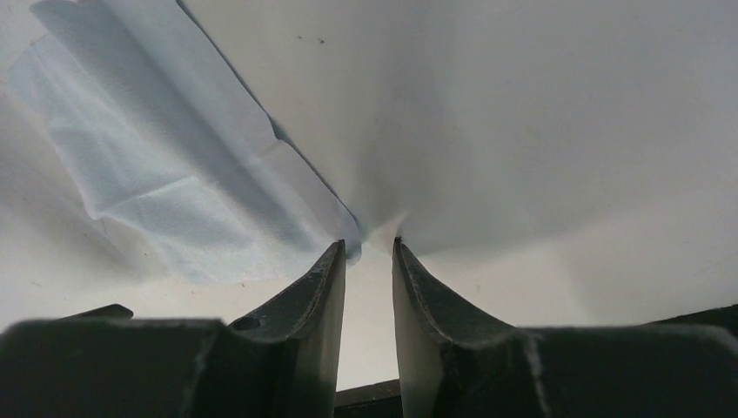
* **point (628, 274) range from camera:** 0.126 meters.
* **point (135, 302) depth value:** 0.244 meters.
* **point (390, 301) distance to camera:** 0.169 meters.
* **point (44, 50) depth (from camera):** 0.153 meters.
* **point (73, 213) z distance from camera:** 0.211 meters.
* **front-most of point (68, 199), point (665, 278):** Point (665, 278).
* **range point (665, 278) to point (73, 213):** 0.282 meters.
